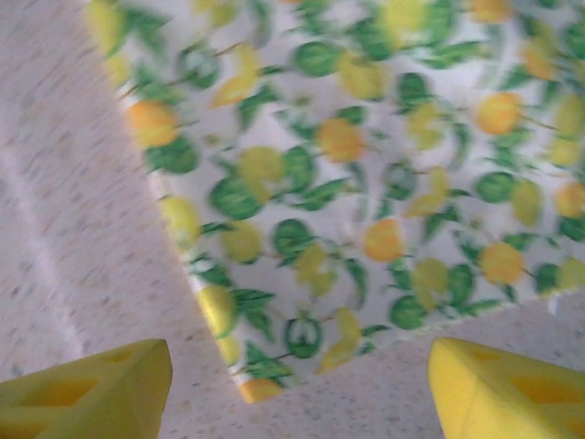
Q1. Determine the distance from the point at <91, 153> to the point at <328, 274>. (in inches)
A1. That's roughly 4.8 in.

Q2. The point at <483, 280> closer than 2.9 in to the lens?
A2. no

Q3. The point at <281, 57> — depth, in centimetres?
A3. The camera is 17.3 cm from the point at <281, 57>.

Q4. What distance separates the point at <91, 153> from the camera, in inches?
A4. It's 6.2 in away.

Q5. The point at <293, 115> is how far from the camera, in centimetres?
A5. The camera is 17.4 cm from the point at <293, 115>.

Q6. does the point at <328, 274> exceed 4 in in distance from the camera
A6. yes

